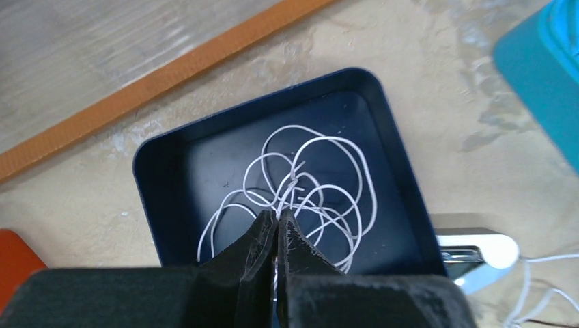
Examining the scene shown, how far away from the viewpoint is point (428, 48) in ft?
0.828

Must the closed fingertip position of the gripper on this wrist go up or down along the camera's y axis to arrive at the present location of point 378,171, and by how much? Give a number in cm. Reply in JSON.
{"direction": "up", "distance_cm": 2.1}

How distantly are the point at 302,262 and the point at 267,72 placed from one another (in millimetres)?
211

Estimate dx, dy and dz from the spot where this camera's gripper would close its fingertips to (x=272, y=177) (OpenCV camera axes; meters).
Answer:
(-0.010, -0.016, 0.107)

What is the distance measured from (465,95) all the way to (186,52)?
0.248 metres

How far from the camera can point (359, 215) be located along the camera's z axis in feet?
0.806

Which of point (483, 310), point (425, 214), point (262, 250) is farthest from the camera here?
point (483, 310)

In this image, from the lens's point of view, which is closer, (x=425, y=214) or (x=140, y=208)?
(x=425, y=214)

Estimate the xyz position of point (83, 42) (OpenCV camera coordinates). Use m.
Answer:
(-0.194, -0.114, 0.268)

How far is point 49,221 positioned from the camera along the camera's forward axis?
0.875 ft

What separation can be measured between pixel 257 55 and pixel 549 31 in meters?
0.215

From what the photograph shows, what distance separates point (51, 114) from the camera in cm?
26.8

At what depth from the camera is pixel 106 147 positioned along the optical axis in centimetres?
26.6

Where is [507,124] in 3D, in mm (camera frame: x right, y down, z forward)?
(182, -36, 247)

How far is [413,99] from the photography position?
252mm

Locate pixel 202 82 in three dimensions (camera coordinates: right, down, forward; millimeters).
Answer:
(-82, -76, 262)

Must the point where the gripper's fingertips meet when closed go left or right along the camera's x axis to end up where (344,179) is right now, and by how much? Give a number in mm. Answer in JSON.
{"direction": "right", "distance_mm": 51}

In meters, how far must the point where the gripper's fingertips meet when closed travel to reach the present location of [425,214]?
0.108

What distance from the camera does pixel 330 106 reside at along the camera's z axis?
0.253 metres

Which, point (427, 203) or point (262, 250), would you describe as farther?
point (427, 203)

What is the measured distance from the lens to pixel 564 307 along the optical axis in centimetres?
24.0

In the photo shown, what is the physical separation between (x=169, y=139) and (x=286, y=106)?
9.5 cm

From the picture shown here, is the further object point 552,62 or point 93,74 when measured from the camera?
point 93,74

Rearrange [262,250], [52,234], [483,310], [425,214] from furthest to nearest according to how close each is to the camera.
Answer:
[52,234] > [483,310] > [425,214] > [262,250]

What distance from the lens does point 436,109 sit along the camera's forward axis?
251mm

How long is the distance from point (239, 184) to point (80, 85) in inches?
6.91

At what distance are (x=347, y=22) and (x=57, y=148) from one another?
10.63 inches
